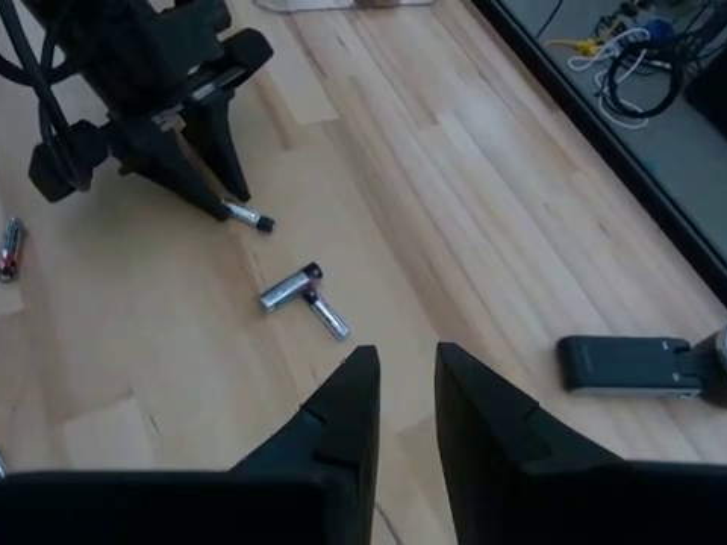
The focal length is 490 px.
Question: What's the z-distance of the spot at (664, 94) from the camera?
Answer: Roughly 2132 mm from the viewpoint.

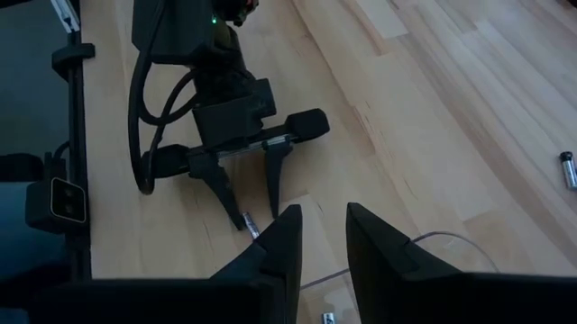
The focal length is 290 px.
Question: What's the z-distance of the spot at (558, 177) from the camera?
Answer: Roughly 324 mm from the viewpoint.

